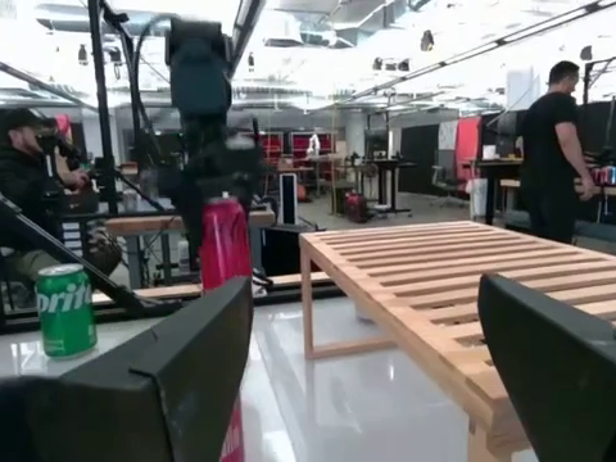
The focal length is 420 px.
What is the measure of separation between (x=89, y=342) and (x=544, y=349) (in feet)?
2.194

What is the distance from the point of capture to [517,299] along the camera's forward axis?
0.286 feet

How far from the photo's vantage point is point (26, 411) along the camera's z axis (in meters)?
0.037

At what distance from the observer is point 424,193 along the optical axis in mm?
4950

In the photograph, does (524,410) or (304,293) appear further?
(304,293)

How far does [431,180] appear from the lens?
15.838ft

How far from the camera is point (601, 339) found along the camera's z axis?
0.225ft

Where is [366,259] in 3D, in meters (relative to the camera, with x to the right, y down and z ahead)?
(0.059, 0.029, 0.414)

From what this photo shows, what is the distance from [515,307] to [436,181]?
4846mm

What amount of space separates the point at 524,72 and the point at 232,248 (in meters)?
5.220

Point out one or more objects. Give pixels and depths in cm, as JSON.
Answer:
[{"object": "shelf", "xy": [440, 281], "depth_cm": 33.2}]

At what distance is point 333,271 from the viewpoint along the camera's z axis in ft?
1.338

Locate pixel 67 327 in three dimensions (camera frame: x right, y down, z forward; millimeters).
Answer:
(-337, 136, 594)

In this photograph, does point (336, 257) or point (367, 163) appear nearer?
point (336, 257)

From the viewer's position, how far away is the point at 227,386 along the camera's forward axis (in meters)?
0.091

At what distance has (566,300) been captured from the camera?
282 mm

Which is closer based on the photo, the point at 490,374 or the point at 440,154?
the point at 490,374

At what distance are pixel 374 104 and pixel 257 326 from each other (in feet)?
16.196
